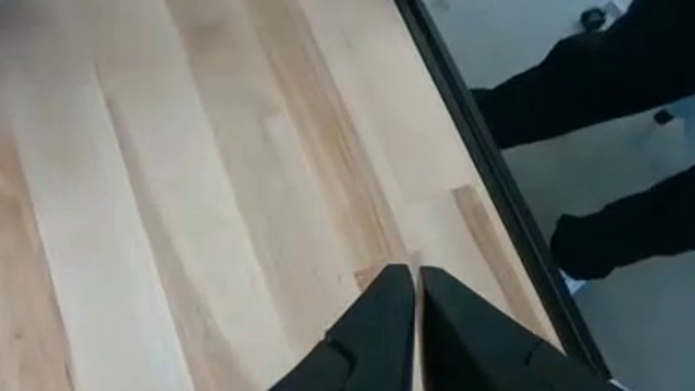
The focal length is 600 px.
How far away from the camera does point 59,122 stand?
0.293 metres

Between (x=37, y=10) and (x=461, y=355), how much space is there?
31.8cm

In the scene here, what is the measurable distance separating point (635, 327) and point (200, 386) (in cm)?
127.7

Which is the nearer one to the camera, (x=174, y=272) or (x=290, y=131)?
(x=174, y=272)

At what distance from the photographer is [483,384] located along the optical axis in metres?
0.065

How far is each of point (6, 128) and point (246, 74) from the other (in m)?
0.122

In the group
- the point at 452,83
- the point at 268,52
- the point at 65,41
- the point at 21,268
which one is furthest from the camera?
the point at 452,83

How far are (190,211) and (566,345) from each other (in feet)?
0.709

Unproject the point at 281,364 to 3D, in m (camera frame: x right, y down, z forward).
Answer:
(-0.031, 0.079, 0.282)

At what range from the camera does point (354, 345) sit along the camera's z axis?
73 millimetres

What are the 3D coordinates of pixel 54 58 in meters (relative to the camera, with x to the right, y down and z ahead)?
(-0.149, -0.070, 0.305)

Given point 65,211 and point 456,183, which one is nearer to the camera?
point 65,211

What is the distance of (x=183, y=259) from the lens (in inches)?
11.28

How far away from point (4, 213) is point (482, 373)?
265mm

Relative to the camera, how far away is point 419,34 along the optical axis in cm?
38.4

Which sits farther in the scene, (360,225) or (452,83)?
(452,83)

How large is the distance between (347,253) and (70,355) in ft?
0.445

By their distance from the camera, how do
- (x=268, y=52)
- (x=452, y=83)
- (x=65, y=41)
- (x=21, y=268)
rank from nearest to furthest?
(x=21, y=268), (x=65, y=41), (x=268, y=52), (x=452, y=83)

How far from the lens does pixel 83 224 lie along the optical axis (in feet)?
0.915

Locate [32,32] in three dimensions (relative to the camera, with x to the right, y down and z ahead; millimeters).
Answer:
(-161, -84, 307)

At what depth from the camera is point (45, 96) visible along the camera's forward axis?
29.6cm

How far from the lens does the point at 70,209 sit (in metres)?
0.280

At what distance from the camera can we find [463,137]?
36.4cm
